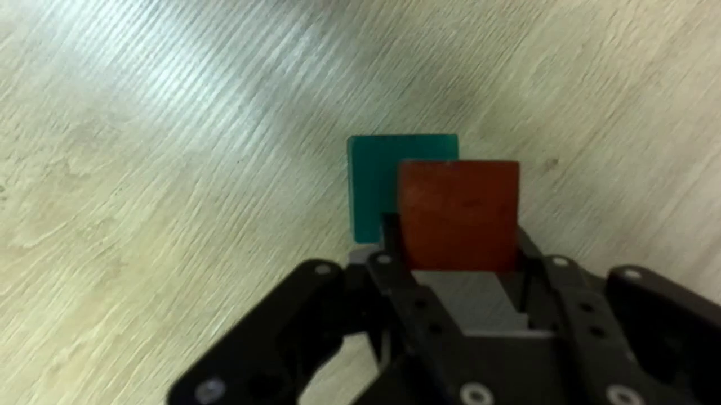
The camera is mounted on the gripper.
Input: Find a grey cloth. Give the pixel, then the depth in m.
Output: The camera can't see the grey cloth from here.
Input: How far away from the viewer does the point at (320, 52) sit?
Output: It's 0.232 metres away.
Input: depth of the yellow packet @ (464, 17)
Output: I can't spot any yellow packet.
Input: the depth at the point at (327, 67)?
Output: The point at (327, 67) sits about 0.233 metres away.
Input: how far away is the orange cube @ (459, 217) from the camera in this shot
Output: The depth is 0.146 metres.
